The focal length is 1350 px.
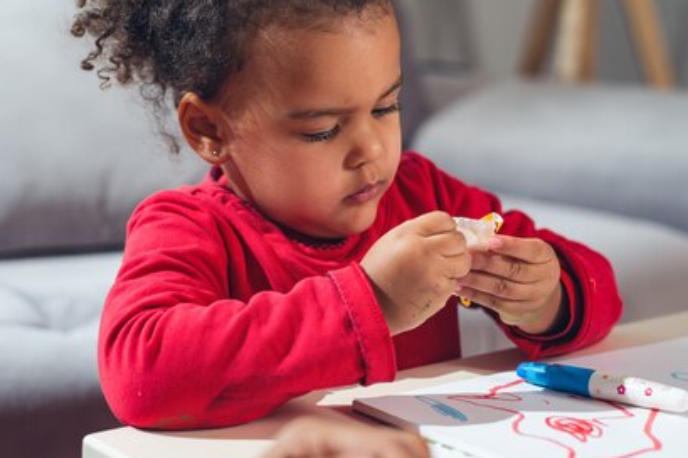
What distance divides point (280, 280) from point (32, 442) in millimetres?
470

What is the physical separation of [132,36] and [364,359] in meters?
0.36

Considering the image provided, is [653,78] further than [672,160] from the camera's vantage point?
Yes

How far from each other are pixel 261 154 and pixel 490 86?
151 centimetres

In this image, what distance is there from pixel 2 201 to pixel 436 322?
0.87 m

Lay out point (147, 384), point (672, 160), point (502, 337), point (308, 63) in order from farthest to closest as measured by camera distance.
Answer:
point (672, 160), point (502, 337), point (308, 63), point (147, 384)

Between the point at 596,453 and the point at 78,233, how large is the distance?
1266mm

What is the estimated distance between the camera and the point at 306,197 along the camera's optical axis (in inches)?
39.5

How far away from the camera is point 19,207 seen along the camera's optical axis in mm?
1843

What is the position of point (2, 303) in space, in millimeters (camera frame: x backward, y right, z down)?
(-1570, -402, 88)

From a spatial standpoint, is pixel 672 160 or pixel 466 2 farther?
pixel 466 2

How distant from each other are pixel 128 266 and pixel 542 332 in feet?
1.03

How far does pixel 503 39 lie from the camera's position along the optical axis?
363 cm

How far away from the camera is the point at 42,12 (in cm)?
200

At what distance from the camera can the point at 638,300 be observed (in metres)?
1.83

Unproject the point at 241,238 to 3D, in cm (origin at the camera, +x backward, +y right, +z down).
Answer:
(-104, -8, 1)

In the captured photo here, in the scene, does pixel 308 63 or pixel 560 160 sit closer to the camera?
pixel 308 63

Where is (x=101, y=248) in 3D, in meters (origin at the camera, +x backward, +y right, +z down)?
(-1.96, -0.35, 0.03)

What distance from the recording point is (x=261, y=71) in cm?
99

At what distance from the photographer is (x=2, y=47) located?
6.32 feet

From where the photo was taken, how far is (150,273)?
933mm

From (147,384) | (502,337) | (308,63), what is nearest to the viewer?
(147,384)

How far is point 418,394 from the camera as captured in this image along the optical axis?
0.87m
